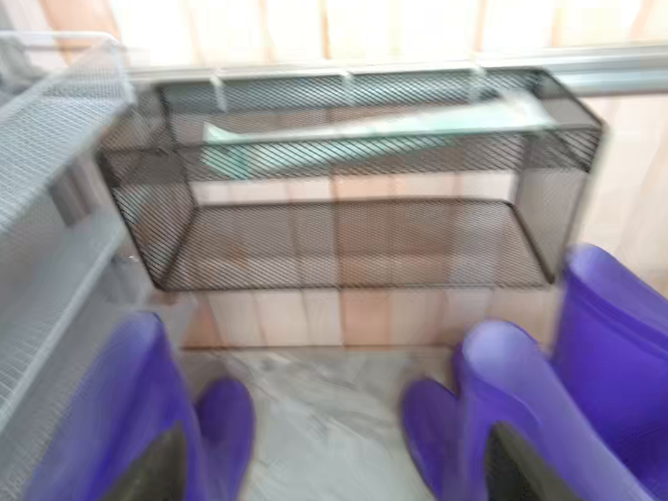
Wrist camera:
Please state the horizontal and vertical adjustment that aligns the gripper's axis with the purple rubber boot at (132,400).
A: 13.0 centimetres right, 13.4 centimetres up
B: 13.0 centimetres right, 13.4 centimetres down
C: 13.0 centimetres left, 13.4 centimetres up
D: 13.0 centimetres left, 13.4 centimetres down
D: 13.0 centimetres left, 13.4 centimetres down
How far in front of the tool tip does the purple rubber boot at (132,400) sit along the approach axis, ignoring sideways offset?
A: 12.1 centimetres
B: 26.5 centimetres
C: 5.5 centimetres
A: 12.1 centimetres
